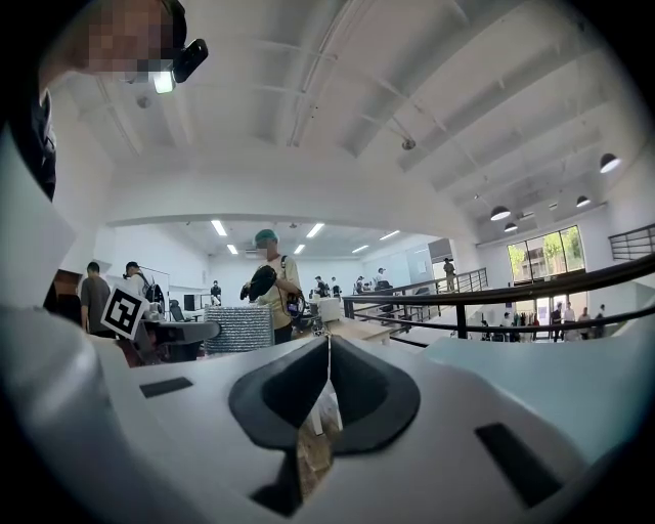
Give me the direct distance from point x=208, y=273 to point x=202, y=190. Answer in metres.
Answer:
Roughly 4.77 metres
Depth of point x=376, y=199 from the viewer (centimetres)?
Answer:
Roughly 282 centimetres
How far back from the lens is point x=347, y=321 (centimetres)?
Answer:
Roughly 171 centimetres
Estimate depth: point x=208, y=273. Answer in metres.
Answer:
Roughly 5.07 metres
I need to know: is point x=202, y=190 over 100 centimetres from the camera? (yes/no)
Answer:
Yes
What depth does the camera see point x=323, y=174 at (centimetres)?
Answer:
Roughly 240 centimetres
